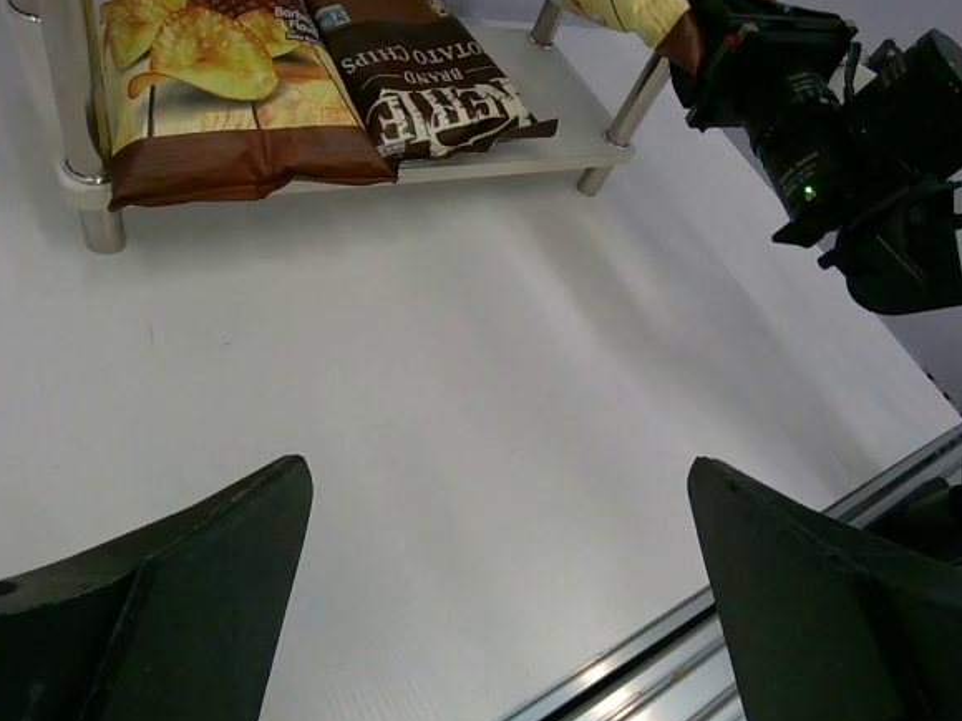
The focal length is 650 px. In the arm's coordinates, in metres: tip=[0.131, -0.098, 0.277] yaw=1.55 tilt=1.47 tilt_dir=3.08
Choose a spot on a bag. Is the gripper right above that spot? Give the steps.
Bag: pixel (233, 106)
Going straight down, the gripper lands at: (333, 680)
Gap right in the picture ≈ -0.127 m
Gap up in the picture ≈ 0.301 m
Picture right, in the arm's axes = (cos(yaw), sin(yaw)) = (cos(1.55), sin(1.55)) = (0.021, 1.000)
Picture up, in the arm's axes = (-sin(yaw), cos(yaw)) = (-1.000, 0.021)
Move = gap right × picture right + gap up × picture up = -0.127 × (0.021, 1.000) + 0.301 × (-1.000, 0.021) = (-0.304, -0.121) m
Goal = tip + move = (0.131, -0.098) + (-0.304, -0.121) = (-0.173, -0.219) m
Length of the move = √((-0.304)² + (-0.121)²) = 0.327 m
Lined up (within 0.02 m)? 0.327 ≥ 0.02, so no
